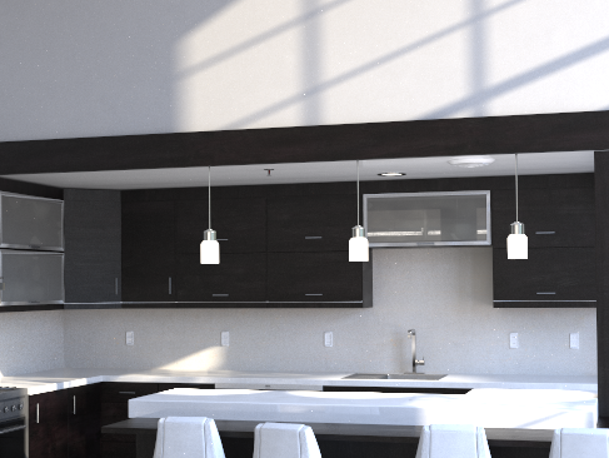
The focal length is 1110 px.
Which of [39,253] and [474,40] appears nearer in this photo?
[474,40]

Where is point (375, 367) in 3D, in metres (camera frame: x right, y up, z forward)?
(0.53, -1.03, 8.22)

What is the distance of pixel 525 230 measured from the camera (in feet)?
25.1

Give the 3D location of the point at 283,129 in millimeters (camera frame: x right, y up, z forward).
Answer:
(-116, 539, 6034)

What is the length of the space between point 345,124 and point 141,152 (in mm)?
1187

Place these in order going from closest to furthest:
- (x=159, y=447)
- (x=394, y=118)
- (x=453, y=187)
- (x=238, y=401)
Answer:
1. (x=159, y=447)
2. (x=238, y=401)
3. (x=394, y=118)
4. (x=453, y=187)

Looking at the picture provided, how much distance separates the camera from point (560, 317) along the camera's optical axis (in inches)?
310

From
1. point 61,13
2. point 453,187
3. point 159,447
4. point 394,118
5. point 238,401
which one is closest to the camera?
point 159,447

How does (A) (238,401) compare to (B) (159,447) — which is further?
(A) (238,401)

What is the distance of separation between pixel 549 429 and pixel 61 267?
172 inches

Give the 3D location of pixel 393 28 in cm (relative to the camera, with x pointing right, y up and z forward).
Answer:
(47, 106, 592)

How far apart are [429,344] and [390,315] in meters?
0.36

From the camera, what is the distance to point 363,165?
23.0ft

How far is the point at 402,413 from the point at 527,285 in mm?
2666

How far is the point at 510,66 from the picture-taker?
574cm

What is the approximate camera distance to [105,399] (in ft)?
26.5

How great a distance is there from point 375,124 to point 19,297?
10.1 feet

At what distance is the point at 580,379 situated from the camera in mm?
7456

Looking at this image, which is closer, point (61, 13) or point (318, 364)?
point (61, 13)

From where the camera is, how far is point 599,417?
5.48 m

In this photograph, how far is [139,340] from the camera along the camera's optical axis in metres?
8.75

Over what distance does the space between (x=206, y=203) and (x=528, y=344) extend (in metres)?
2.57

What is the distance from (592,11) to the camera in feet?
18.5
